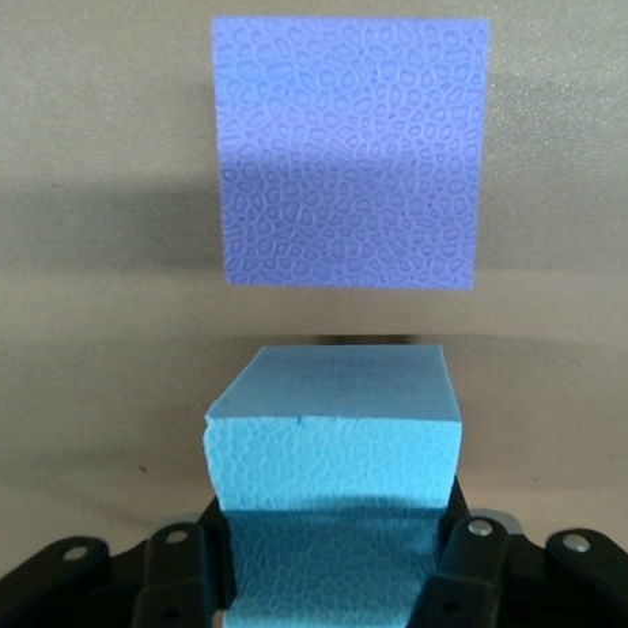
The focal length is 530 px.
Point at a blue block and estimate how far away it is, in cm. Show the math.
Position in the image: (330, 441)
Opposite edges: (216, 488), (451, 485)
Size in pixels = sqrt((451 - 216)**2 + (488 - 485)**2) = 235 px
True size ~ 5.4 cm
Depth = focal length * true size / size in pixels = 530 * 5.4 / 235 = 12.2 cm
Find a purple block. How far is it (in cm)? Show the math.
Position in the image: (352, 117)
Opposite edges: (346, 285), (351, 19)
Size in pixels = sqrt((351 - 346)**2 + (285 - 19)**2) = 266 px
True size ~ 5.5 cm
Depth = focal length * true size / size in pixels = 530 * 5.5 / 266 = 11.0 cm
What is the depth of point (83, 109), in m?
0.17
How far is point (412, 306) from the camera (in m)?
0.18
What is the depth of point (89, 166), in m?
0.17
